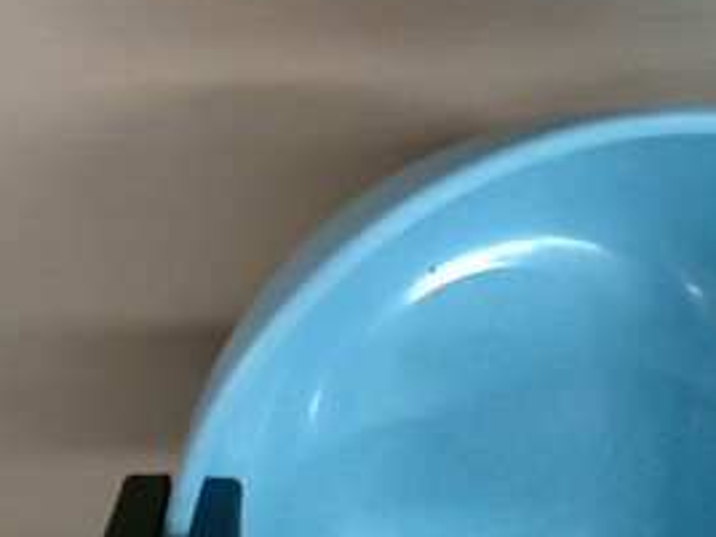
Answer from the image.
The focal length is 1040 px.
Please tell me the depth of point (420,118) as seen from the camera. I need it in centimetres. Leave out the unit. 19.0
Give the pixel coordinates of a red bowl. not in the image
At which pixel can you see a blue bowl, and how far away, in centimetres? (661,447), 20.0 cm
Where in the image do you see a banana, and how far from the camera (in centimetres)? can't see any banana
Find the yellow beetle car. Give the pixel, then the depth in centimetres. no yellow beetle car visible
